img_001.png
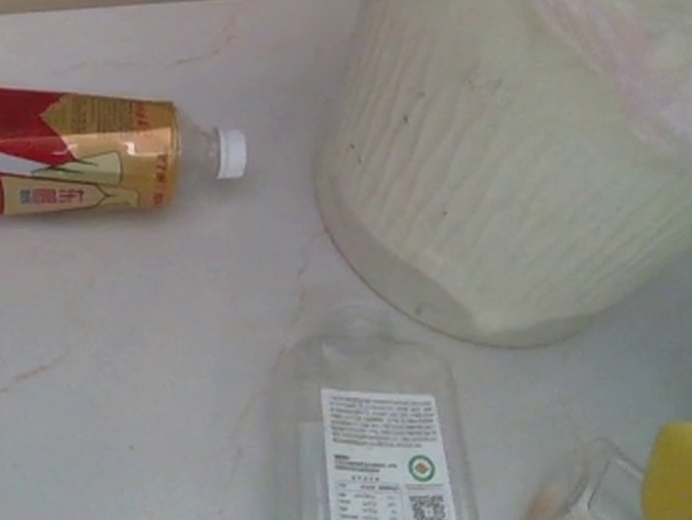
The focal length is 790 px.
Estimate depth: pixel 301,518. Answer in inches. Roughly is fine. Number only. 15
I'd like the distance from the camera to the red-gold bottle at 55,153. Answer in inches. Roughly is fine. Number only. 16
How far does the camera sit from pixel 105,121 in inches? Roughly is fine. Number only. 17
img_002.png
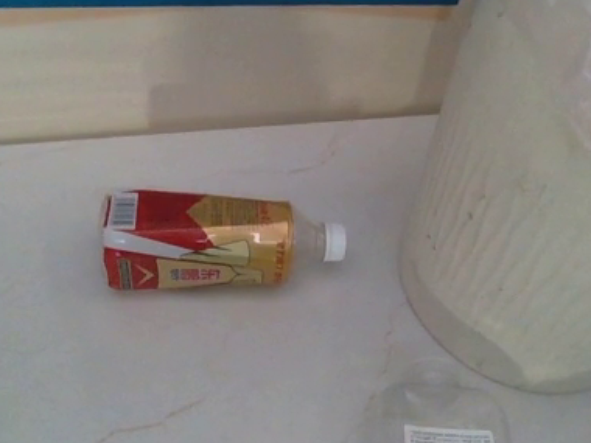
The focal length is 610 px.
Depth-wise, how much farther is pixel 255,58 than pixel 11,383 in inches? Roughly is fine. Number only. 6
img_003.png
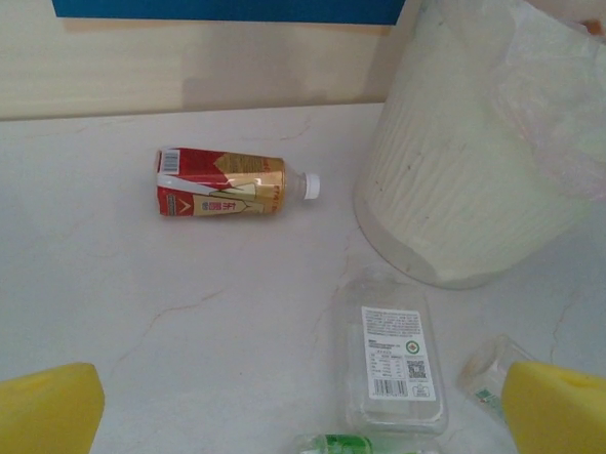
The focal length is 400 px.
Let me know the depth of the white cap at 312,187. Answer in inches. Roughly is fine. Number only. 18
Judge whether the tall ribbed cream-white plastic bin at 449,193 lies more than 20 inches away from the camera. No.
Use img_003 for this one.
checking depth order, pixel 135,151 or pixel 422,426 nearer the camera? pixel 422,426
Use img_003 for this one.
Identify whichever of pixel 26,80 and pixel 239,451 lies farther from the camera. pixel 26,80
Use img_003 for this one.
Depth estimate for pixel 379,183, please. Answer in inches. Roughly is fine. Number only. 17
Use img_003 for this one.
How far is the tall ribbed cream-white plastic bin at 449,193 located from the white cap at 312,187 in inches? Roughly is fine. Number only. 6
